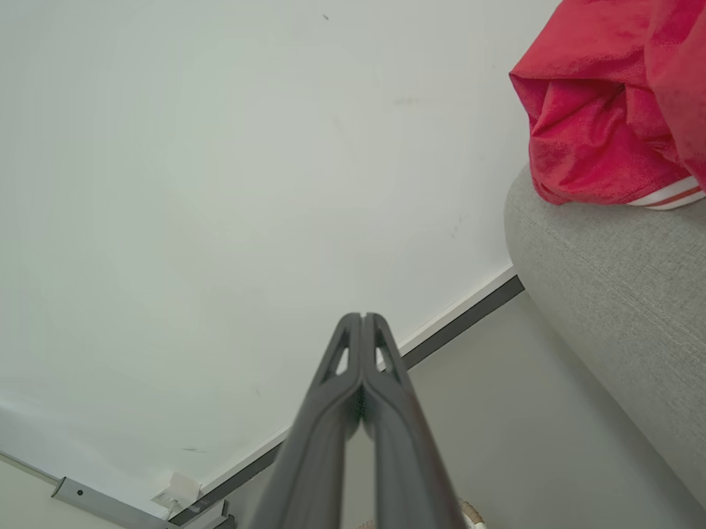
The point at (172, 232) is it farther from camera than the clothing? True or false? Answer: True.
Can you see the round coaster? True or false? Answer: False.
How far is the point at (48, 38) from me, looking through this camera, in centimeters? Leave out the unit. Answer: 55.0
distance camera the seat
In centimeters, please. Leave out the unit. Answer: 20.4
